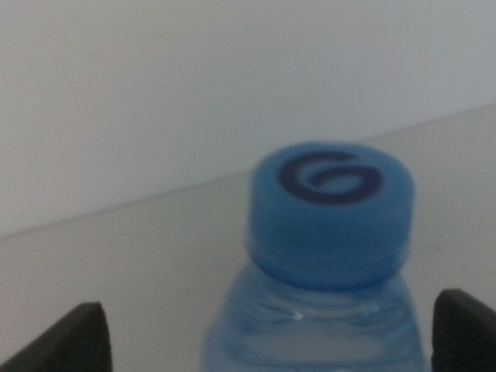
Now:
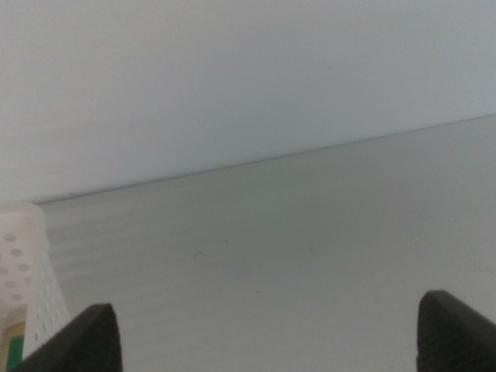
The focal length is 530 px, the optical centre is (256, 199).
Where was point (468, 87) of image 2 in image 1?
[309, 97]
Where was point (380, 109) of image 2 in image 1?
[181, 135]
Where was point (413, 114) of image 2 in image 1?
[235, 142]
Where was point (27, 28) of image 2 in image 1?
out of view
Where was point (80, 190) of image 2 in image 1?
out of view
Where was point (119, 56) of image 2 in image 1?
out of view
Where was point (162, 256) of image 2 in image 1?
out of view
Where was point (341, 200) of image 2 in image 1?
[117, 288]
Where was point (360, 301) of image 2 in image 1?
out of view
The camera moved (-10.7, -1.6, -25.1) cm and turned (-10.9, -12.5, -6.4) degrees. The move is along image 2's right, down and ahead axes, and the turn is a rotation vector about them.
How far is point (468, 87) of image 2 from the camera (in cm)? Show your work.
Same point in image 1: (309, 97)
Lens distortion: small
Corrected for the turn = (309, 97) rotated by (10.9, 12.5, 6.4) degrees = (456, -7)
Parallax in y = -7 − 87 = -94 px
Pixels from centre = -7 − 199 = -206 px
Depth = (focal length × move down − pixels from centre × move ahead) ÷ parallax = (530 × (-1.6) − (-206) × (-25.1)) ÷ (-94) = (-848 − 5170.6) ÷ (-94) = -6018.6 ÷ (-94) = 64.0 cm
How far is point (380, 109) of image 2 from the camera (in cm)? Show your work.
Same point in image 1: (181, 135)
Lens distortion: small
Corrected for the turn = (181, 135) rotated by (10.9, 12.5, 6.4) degrees = (310, 28)
Parallax in y = 28 − 109 = -81 px
Pixels from centre = 28 − 199 = -171 px
Depth = (focal length × move down − pixels from centre × move ahead) ÷ parallax = (530 × (-1.6) − (-171) × (-25.1)) ÷ (-81) = (-848 − 4292.1) ÷ (-81) = -5140.1 ÷ (-81) = 63.5 cm
